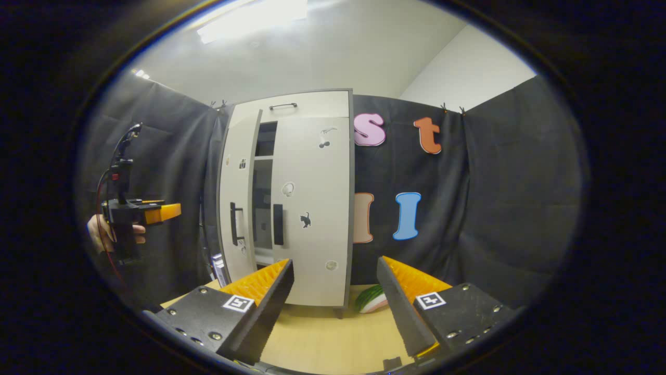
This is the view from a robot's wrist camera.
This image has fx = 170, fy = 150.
[request] How far back from the lens is point (388, 209) (m)?
[reply] 0.897m
[request] How far back from the lens is point (343, 82) (m)?
[reply] 1.919m
[request] How far back from the lens is point (315, 271) (m)?
[reply] 0.520m
[request] How far back from the lens is point (458, 155) (m)?
[reply] 0.873m
